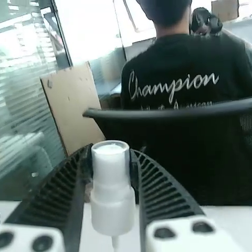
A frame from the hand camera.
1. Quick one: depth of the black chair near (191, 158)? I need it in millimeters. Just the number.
628
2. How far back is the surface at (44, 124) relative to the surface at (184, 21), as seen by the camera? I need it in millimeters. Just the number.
568
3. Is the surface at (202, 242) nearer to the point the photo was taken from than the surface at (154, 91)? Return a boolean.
true
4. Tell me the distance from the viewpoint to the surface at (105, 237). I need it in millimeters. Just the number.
502
